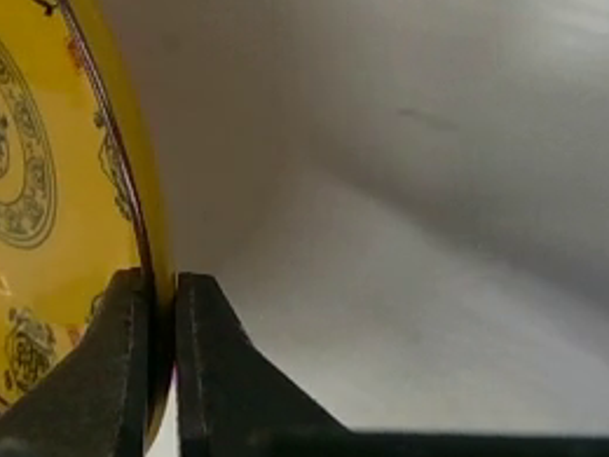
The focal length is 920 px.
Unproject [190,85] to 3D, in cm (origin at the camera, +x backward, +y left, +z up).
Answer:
(-19.5, 2.4, 3.1)

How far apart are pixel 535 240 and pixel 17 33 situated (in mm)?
99

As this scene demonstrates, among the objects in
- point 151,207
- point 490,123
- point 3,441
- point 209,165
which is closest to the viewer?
point 3,441

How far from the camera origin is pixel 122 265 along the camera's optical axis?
0.17m

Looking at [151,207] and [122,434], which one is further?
[151,207]

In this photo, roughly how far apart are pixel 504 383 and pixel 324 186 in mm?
48

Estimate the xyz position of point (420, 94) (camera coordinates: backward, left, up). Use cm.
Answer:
(-15.8, -1.9, 2.3)

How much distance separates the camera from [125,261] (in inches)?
6.64

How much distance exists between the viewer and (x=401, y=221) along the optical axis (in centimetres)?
17.2

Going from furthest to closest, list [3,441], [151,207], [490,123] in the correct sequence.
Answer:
[490,123], [151,207], [3,441]

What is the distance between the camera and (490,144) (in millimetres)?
153

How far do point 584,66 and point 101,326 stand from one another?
0.08 metres

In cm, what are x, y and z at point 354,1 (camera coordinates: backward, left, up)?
(-15.9, -0.9, 3.9)

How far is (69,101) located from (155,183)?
0.04m

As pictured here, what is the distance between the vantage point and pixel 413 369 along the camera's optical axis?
186 mm

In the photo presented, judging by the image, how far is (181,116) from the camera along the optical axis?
0.20m

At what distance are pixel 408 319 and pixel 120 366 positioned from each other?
91 mm

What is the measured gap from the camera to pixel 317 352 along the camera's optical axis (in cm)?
20.4

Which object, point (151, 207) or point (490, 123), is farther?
point (490, 123)

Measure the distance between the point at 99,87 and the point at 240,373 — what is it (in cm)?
4.6

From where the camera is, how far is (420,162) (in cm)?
16.4

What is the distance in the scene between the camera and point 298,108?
0.18 meters
